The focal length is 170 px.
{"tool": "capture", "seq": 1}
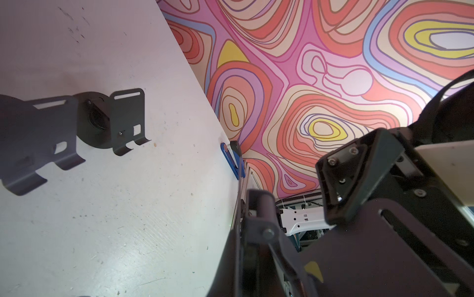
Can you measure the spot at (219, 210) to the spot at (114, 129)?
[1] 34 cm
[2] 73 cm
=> [1]
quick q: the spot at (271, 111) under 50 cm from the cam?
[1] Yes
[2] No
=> [2]
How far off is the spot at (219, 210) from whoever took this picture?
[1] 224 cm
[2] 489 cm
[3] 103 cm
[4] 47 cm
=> [4]
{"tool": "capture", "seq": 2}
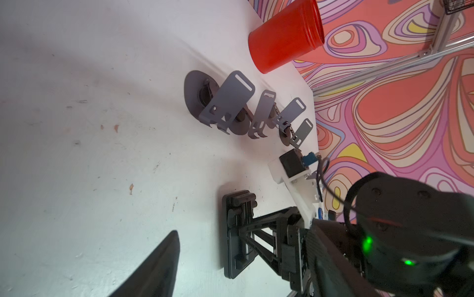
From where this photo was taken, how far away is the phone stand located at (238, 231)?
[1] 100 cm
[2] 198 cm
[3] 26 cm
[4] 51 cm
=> [3]
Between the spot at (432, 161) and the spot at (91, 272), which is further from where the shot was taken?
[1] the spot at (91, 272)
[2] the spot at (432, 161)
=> [2]
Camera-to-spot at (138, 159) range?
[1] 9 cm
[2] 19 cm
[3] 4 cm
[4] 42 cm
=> [2]
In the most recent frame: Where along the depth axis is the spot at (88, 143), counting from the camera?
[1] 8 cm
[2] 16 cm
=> [2]
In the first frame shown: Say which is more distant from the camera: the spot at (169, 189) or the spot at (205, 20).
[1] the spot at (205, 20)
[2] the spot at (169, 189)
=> [1]
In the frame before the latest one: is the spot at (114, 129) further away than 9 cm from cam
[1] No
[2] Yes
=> [2]
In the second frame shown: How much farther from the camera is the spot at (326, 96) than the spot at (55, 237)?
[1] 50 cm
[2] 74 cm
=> [2]
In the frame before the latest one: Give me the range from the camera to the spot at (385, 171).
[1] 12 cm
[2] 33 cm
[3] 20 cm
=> [1]
